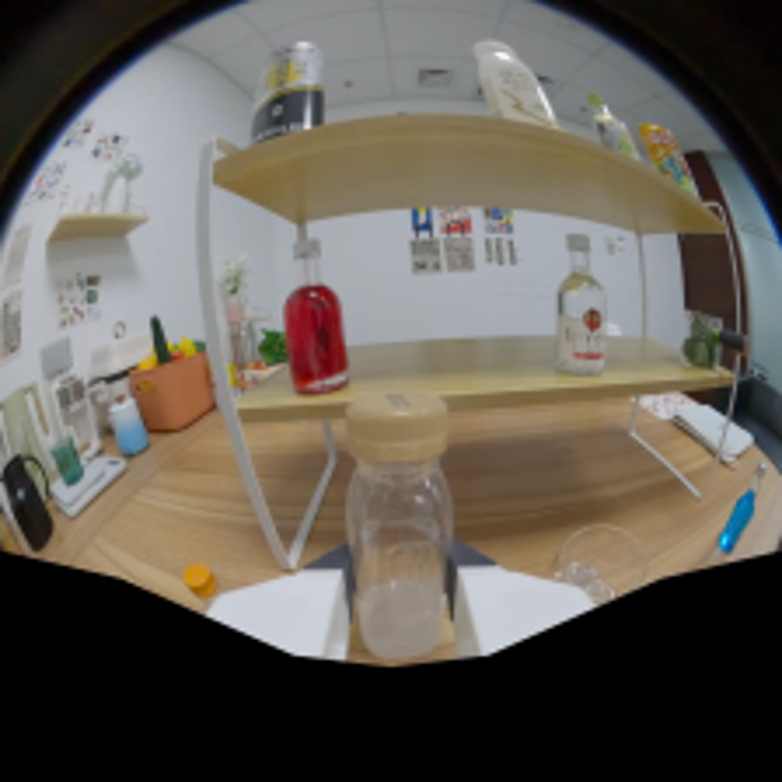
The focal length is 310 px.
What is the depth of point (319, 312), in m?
0.176
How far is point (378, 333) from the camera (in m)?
2.008
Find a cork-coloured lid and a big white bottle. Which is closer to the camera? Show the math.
Cork-coloured lid: at (385, 427), depth ~ 8.7 cm
Big white bottle: at (581, 298), depth ~ 16.3 cm
Depths: 8.7 < 16.3
Closer: cork-coloured lid
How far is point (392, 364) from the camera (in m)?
0.250
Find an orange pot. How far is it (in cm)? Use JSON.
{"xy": [169, 396], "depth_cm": 52.0}
